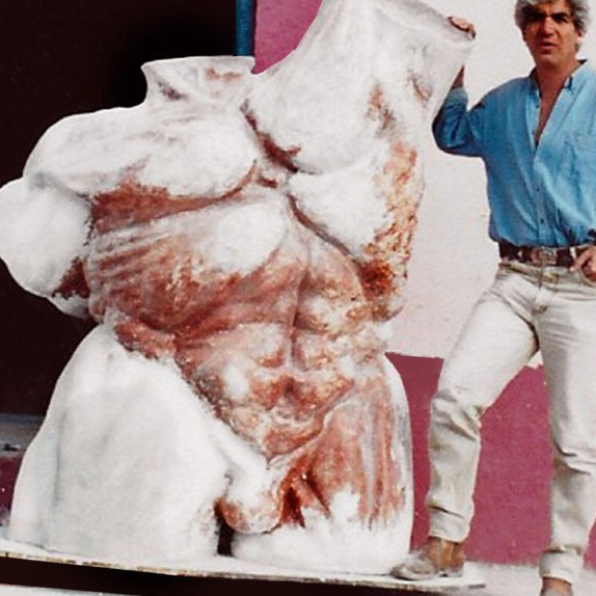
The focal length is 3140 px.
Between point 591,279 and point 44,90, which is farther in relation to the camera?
point 44,90

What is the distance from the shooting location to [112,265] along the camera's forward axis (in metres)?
7.76

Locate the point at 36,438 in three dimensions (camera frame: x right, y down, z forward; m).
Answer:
(-0.66, 0.36, 7.97)

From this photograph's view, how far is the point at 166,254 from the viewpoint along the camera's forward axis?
765 centimetres

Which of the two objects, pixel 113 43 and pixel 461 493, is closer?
pixel 461 493

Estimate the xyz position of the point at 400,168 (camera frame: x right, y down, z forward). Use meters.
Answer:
(0.25, -0.32, 7.82)

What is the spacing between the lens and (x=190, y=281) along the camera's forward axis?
25.1ft

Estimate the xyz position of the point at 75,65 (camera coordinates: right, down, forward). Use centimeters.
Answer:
(-82, -85, 1157)

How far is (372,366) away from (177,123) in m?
0.82

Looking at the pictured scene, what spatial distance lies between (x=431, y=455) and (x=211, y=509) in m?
0.58

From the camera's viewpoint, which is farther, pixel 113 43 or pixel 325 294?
pixel 113 43

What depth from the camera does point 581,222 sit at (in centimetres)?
772

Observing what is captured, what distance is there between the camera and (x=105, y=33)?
11.5 m

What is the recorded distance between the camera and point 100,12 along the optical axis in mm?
11543

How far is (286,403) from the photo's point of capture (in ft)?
25.7

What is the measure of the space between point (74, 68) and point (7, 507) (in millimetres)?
3086

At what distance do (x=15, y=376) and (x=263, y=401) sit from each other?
13.0 ft

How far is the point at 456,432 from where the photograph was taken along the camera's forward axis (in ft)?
25.6

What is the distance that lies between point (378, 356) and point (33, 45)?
12.8 feet

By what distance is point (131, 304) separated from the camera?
7738 mm

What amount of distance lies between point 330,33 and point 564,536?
138cm
